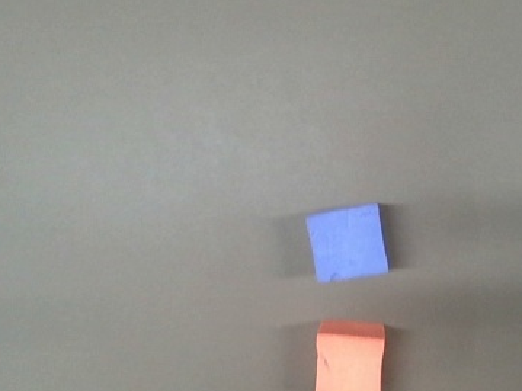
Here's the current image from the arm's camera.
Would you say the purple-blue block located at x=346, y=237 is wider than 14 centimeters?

no

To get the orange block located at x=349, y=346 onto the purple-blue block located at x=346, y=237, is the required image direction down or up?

up

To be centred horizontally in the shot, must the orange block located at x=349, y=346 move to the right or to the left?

left

